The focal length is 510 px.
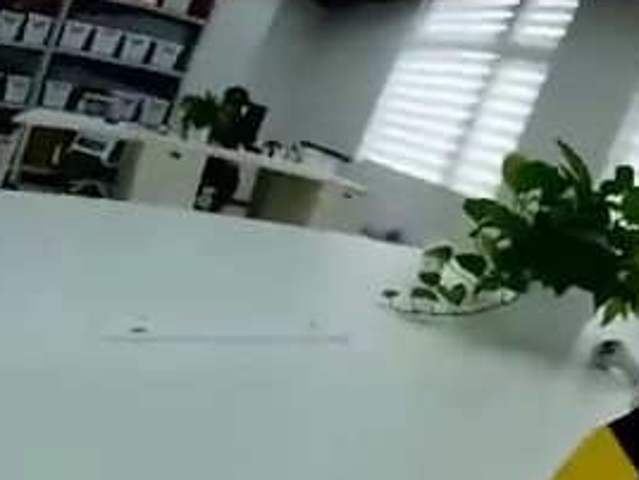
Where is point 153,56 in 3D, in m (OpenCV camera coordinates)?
(-1.835, -1.960, 4.882)

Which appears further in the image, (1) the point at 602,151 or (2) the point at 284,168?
(2) the point at 284,168

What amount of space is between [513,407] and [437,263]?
0.362m

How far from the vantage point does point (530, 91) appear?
3.112m

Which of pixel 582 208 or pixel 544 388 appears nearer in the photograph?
pixel 544 388

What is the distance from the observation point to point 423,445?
392 mm

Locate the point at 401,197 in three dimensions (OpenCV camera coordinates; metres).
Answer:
(0.633, -0.340, 3.934)

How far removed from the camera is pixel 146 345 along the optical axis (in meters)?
0.444

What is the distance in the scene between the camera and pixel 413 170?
3.923 metres

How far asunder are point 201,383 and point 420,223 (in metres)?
3.408

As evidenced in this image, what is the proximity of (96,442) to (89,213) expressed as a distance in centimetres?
64.6

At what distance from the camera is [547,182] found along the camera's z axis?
2.657ft

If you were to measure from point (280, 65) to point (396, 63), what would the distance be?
1.646 m

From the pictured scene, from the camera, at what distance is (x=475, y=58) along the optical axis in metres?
3.652

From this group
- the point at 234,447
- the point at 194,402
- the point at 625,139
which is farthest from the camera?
the point at 625,139

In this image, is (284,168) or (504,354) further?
(284,168)

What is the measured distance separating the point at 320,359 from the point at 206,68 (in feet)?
17.266

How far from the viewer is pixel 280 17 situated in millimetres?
5436

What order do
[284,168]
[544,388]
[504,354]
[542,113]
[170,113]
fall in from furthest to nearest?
[170,113] → [284,168] → [542,113] → [504,354] → [544,388]

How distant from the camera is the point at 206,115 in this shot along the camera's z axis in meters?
3.408

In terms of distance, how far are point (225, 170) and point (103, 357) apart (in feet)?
13.174

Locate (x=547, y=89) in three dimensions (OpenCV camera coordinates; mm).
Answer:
(1371, -1033, 2926)

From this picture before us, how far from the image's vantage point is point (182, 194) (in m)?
2.981
